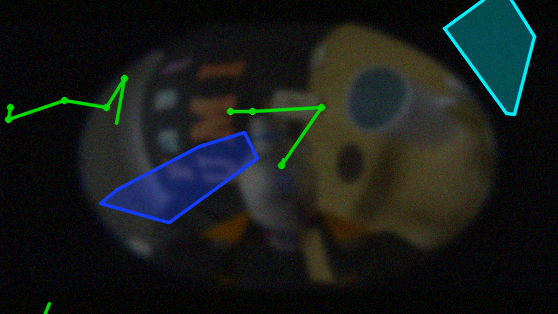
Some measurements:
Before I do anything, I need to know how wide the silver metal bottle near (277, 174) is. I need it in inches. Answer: 2.4 inches wide.
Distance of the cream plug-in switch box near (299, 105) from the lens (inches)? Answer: Maybe 16.1 inches.
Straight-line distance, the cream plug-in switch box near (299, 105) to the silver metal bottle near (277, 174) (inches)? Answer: About 15.2 inches, straight-line.
